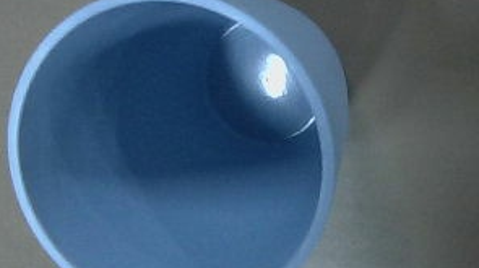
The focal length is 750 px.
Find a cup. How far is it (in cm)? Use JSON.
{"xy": [181, 114], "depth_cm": 25.6}
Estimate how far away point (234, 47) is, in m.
0.27
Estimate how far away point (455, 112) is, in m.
0.26
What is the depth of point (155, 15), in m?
0.21
